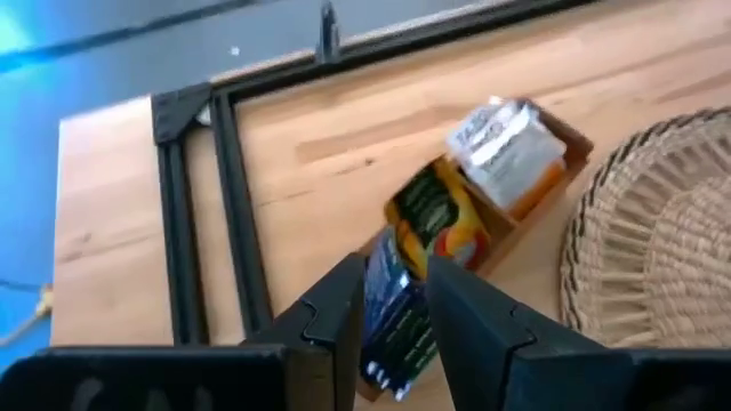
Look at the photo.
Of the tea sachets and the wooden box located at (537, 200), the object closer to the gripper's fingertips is the tea sachets.
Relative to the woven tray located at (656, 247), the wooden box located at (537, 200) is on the left in the image.
